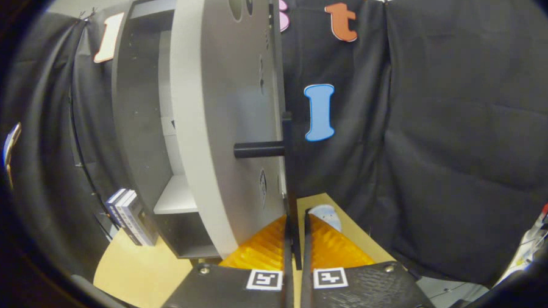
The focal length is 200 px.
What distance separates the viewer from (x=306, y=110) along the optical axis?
0.909 metres

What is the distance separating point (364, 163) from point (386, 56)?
72.0 cm

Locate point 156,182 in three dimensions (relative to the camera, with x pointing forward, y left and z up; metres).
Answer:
(0.500, 0.341, -0.098)

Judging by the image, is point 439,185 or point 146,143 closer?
point 146,143

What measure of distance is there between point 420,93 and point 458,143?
0.341 metres

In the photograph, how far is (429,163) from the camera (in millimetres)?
746

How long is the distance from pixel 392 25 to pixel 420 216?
4.061 feet

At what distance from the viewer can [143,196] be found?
1.306ft

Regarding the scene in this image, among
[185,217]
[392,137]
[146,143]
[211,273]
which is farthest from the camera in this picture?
[392,137]

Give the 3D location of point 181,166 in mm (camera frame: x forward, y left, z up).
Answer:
(667, 335, -56)

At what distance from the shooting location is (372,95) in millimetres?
900

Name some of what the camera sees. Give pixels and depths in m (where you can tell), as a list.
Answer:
- small striped box (129,215)
- grey cabinet (139,113): 0.442 m
- black handle (259,149)
- tan tabletop (133,271)
- pale shelf (176,197): 0.497 m

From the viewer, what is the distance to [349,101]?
0.926 metres

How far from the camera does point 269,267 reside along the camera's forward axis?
0.289 ft

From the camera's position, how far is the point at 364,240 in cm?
62.7

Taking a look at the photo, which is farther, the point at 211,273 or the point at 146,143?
the point at 146,143

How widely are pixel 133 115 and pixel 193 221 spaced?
483 mm

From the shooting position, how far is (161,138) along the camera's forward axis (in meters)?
0.604
